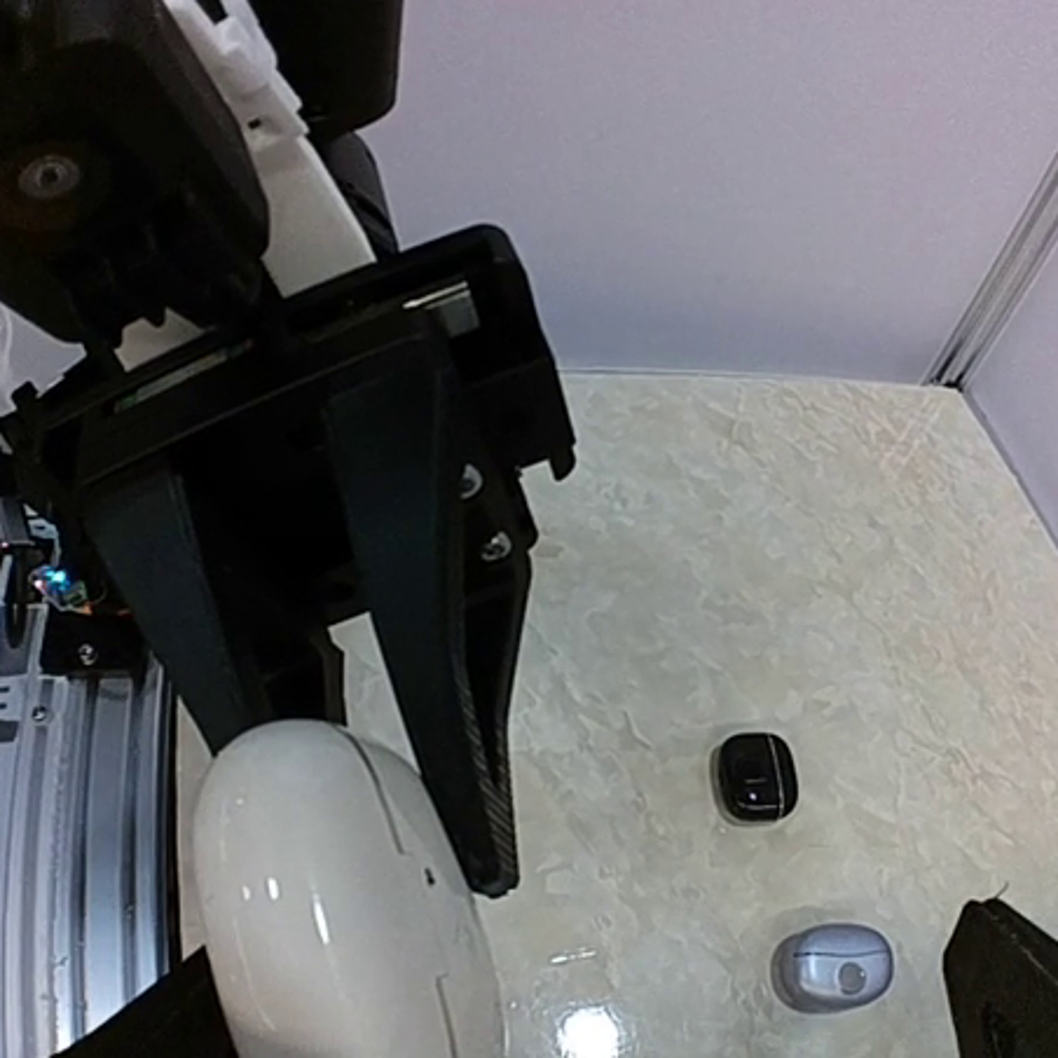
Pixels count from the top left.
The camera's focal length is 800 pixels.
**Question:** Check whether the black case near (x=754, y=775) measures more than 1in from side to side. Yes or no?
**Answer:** Yes

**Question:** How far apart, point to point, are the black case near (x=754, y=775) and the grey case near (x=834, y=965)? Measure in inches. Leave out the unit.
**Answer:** 4.6

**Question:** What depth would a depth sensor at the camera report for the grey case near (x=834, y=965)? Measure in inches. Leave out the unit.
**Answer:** 14.6

